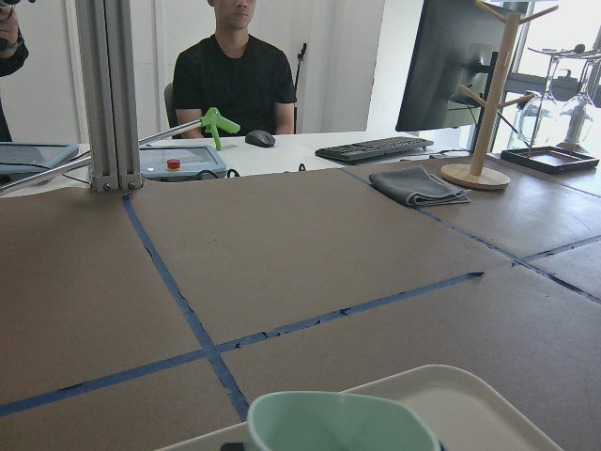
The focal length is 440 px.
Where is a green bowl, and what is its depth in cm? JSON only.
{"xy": [286, 420], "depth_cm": 18.0}
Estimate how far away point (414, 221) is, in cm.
63.2
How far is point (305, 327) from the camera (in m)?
0.382
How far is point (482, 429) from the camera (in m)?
0.292
